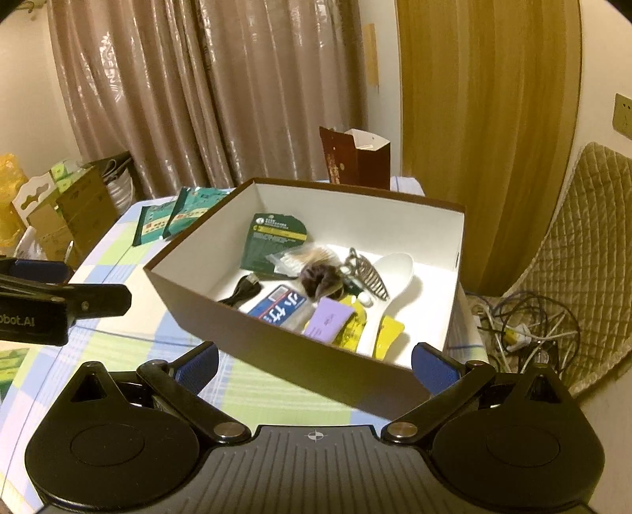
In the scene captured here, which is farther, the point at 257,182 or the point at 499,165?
the point at 499,165

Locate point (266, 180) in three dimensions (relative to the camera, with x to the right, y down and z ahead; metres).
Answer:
(-0.081, -0.153, 0.463)

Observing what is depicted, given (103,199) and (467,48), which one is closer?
(467,48)

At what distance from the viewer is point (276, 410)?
0.301 m

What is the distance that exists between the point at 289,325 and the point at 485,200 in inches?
24.98

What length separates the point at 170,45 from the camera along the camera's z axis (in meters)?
1.014

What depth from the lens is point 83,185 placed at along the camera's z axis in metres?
1.014

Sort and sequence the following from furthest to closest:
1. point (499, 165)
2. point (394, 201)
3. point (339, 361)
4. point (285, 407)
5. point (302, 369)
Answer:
point (499, 165) → point (394, 201) → point (285, 407) → point (302, 369) → point (339, 361)

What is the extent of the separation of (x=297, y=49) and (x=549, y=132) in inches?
44.21

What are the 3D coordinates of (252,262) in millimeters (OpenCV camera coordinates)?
(-94, -17, 436)

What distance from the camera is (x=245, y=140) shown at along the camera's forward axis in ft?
4.674

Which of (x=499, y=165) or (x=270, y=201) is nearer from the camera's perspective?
(x=270, y=201)

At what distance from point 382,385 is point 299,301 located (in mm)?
177

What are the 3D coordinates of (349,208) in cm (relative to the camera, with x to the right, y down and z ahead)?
(5.0, -9.6, 42.3)

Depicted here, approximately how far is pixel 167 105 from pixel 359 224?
1.436 m

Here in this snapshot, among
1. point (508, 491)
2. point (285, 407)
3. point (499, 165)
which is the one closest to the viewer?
point (508, 491)

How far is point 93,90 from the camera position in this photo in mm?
1142

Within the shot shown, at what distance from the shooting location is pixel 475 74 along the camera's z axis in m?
0.464

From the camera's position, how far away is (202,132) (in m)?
1.359

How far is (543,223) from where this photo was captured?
694mm

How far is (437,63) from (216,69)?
1125 millimetres

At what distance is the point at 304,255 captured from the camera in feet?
1.425

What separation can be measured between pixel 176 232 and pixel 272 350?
0.416m
